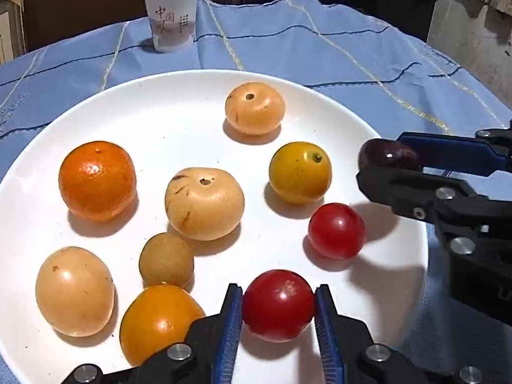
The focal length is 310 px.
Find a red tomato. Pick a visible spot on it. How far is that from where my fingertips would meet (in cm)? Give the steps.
Where the fingertips would meet: at (276, 299), depth ≈ 13.1 cm
Red tomato: at (280, 301), depth ≈ 11.0 cm
Forward = object depth - fingertip depth = 11.0 - 13.1 = -2.1 cm
Right of the fingertips ≈ 0.1 cm
Down from the fingertips ≈ -0.5 cm
Distance = √(forward² + right² + down²) = √((-2.1)² + 0.1² + (-0.5)²) = 2.2 cm
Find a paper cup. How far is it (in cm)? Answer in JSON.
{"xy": [170, 4], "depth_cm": 28.5}
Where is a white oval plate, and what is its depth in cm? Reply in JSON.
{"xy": [167, 121], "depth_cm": 22.3}
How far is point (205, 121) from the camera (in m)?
0.231
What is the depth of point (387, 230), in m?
0.168
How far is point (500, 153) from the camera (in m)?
0.113
